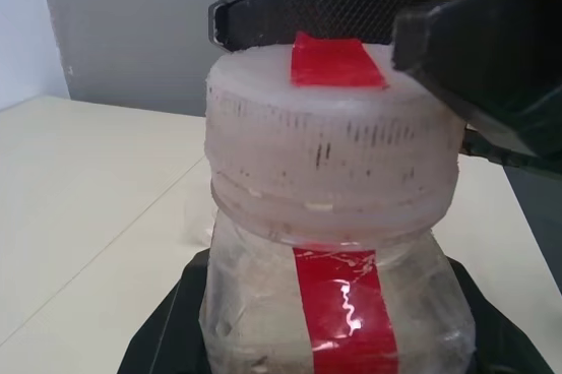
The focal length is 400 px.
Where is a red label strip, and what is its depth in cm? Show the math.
Position in the image: (345, 347)
Endpoints: (313, 356), (397, 346)
Apparent span = √((397 - 313)² + (356 - 346)²) = 85 px
Physical span ≈ 1.2 cm
Depth = focal length × physical span / apparent span = 400 × 1.2 / 85 = 5.6 cm
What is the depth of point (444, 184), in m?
0.062
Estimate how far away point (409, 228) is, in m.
0.060
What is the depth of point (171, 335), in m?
0.063
